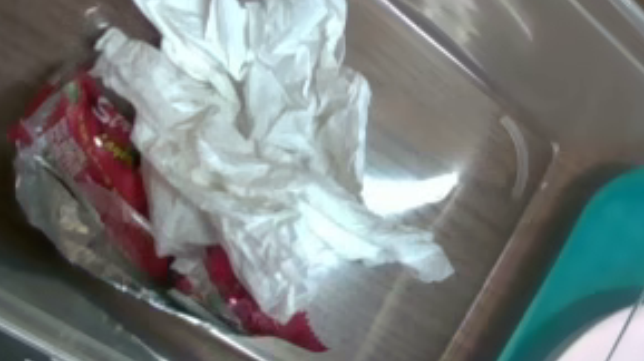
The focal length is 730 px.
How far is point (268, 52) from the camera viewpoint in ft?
0.893

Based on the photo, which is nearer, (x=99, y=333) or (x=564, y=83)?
(x=99, y=333)

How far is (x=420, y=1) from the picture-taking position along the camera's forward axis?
0.318 meters

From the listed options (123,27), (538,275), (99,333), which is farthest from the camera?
(538,275)

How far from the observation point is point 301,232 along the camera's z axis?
0.258 m

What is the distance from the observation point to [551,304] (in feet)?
1.143

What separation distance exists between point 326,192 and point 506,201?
125 millimetres

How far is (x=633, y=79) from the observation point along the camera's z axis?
27.1 cm

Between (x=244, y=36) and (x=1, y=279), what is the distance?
0.119m

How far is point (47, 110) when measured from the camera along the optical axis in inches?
10.03

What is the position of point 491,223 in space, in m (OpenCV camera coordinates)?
(0.082, 0.021, 0.346)

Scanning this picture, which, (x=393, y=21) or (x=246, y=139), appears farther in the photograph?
(x=393, y=21)

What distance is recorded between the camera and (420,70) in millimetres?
330

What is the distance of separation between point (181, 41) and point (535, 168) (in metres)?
0.185

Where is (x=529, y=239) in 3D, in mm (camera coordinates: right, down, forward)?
(102, 29, 352)

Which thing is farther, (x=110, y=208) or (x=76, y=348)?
(x=110, y=208)

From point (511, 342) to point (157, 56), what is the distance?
0.208 meters

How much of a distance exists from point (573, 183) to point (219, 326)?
19.5cm

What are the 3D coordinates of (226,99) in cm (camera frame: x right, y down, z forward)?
(-3.5, -3.0, 26.8)

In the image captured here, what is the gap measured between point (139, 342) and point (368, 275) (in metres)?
0.104

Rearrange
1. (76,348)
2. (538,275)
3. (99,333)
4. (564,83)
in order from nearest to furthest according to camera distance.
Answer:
(76,348), (99,333), (564,83), (538,275)

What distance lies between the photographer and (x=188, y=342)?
29.1 centimetres

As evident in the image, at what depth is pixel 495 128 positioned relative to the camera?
34.5cm
